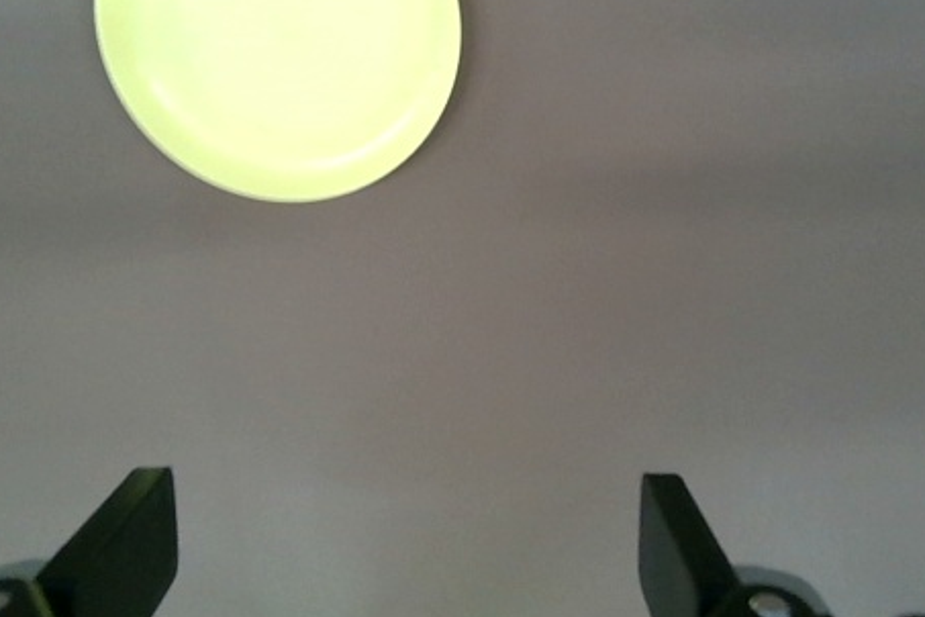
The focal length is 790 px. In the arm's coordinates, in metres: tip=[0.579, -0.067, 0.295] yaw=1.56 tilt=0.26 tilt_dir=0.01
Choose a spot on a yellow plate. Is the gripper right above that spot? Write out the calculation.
Yellow plate: at (276, 19)
Spot straight below the gripper: (439, 122)
Offset right in the picture ≈ -0.084 m
Offset up in the picture ≈ 0.055 m
Picture right, in the arm's axes = (cos(yaw), sin(yaw)) = (cos(1.56), sin(1.56)) = (0.011, 1.000)
Picture up, in the arm's axes = (-sin(yaw), cos(yaw)) = (-1.000, 0.011)
Move = offset right × picture right + offset up × picture up = -0.084 × (0.011, 1.000) + 0.055 × (-1.000, 0.011) = (-0.056, -0.083) m
New position = tip + move = (0.579, -0.067) + (-0.056, -0.083) = (0.523, -0.150) m
Distance to move = √((-0.056)² + (-0.083)²) = 0.100 m
Lined up (within 0.02 m)? 0.100 ≥ 0.02, so no
